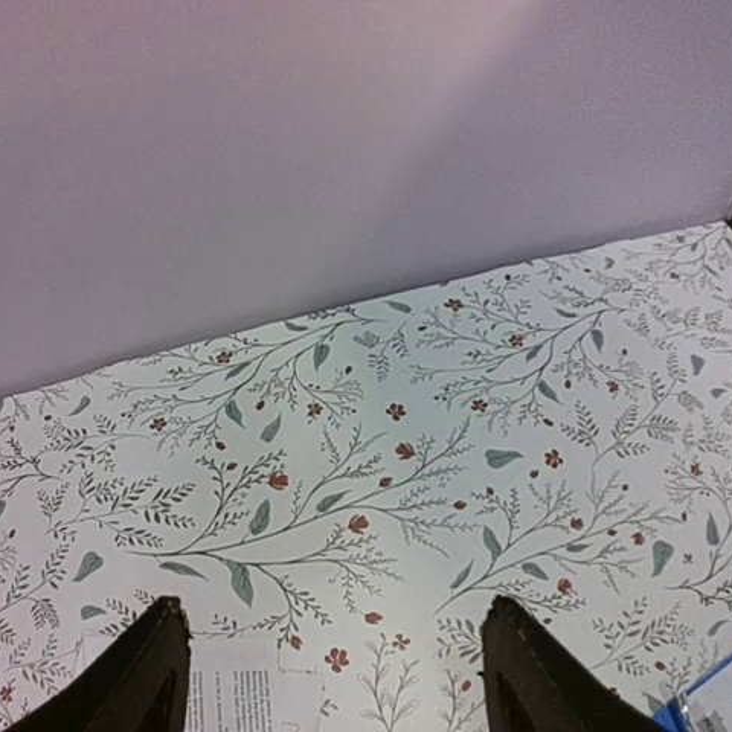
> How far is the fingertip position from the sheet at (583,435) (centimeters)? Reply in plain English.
Straight-line range from the fingertips to the sheet at (583,435): 39.2 cm.
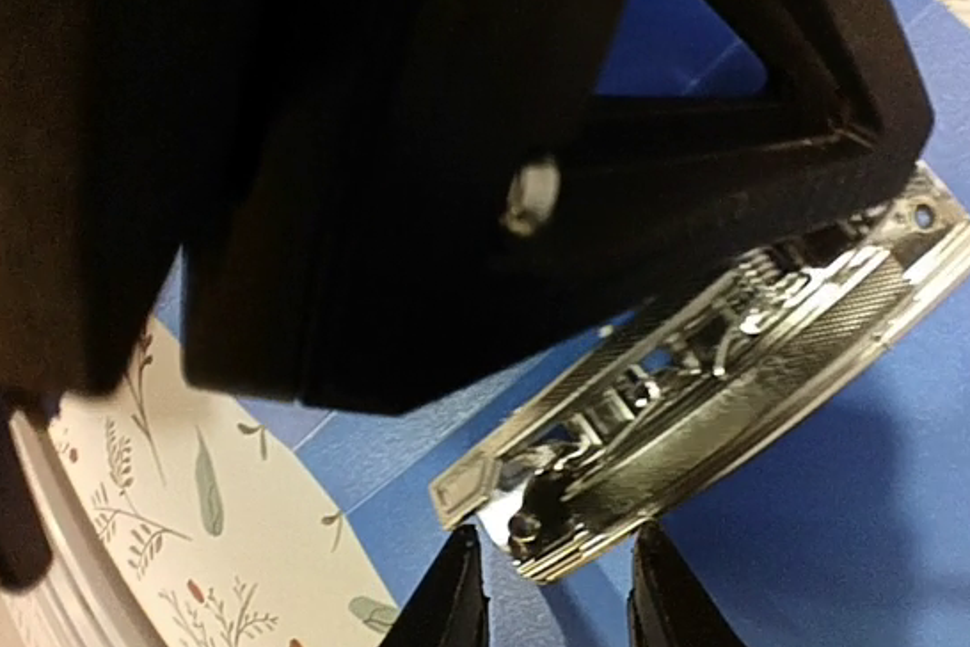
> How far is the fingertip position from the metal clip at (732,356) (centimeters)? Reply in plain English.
Straight-line range from the fingertips to the metal clip at (732,356): 4.4 cm.
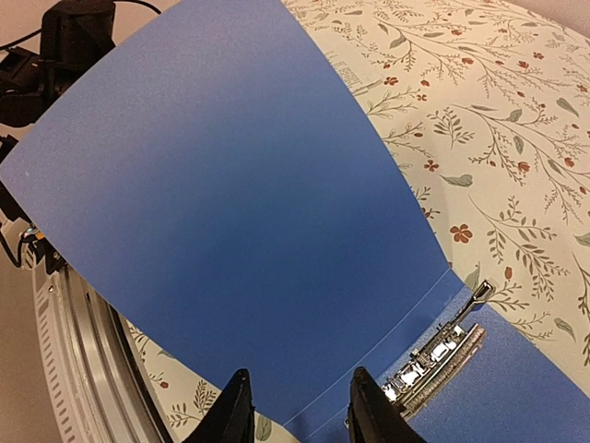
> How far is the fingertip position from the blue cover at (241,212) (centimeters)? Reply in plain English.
Straight-line range from the fingertips to the blue cover at (241,212): 7.6 cm.
